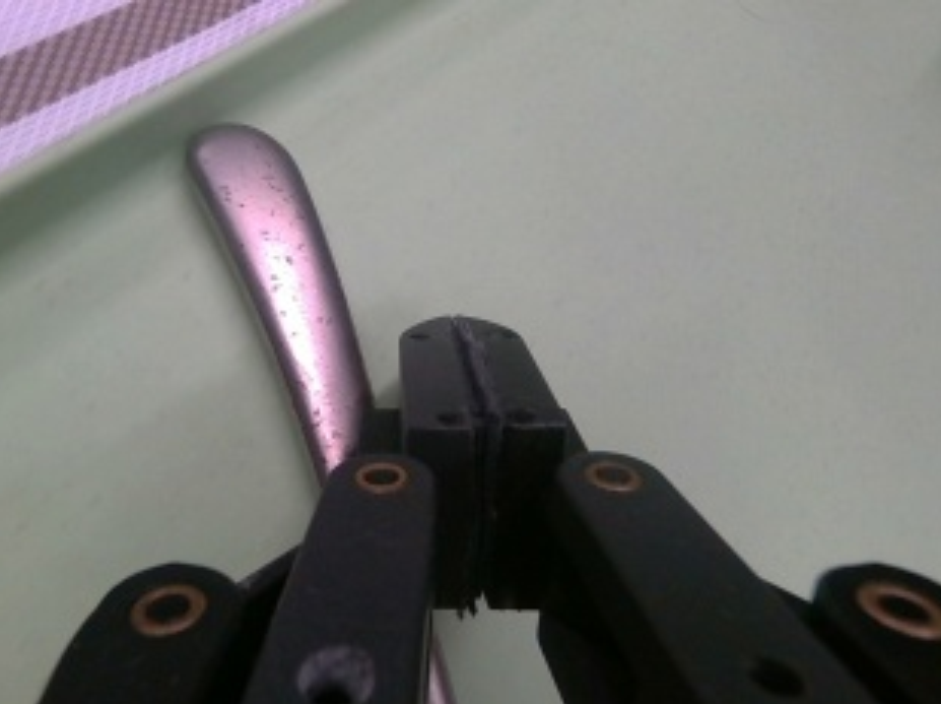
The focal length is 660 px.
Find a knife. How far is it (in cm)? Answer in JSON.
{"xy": [287, 288], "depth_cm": 10.7}
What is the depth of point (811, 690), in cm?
4.6
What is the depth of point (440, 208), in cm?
12.5
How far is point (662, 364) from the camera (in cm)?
13.1
